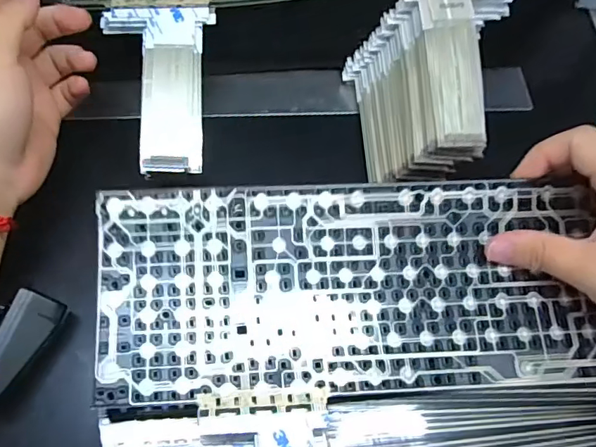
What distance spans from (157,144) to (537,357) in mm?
261

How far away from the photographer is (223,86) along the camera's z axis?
0.388 meters

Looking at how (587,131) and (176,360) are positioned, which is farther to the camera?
(587,131)

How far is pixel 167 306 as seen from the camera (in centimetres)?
26.6

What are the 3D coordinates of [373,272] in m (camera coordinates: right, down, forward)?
(0.043, 0.029, 0.291)

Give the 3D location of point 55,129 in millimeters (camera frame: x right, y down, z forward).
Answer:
(-170, -65, 329)

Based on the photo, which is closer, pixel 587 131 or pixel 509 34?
pixel 587 131

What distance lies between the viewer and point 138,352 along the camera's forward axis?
0.837ft

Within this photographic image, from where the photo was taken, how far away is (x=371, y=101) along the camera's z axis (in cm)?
37.9

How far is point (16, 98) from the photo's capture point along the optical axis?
0.269 meters

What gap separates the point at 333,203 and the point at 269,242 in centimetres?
4.5

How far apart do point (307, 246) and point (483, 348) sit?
114 millimetres

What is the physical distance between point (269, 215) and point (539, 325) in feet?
0.551

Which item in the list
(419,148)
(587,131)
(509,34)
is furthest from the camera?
(509,34)

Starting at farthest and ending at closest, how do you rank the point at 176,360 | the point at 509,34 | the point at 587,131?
the point at 509,34
the point at 587,131
the point at 176,360

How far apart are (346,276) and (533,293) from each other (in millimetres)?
111

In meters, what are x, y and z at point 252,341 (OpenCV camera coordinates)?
(-0.026, 0.066, 0.266)

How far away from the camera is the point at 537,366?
0.287 m

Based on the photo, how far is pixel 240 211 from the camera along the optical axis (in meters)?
0.284

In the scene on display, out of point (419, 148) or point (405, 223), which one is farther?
point (419, 148)

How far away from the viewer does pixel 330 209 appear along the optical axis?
0.293 m

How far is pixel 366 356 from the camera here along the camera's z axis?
0.273 meters

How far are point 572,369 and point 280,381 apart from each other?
0.165 meters
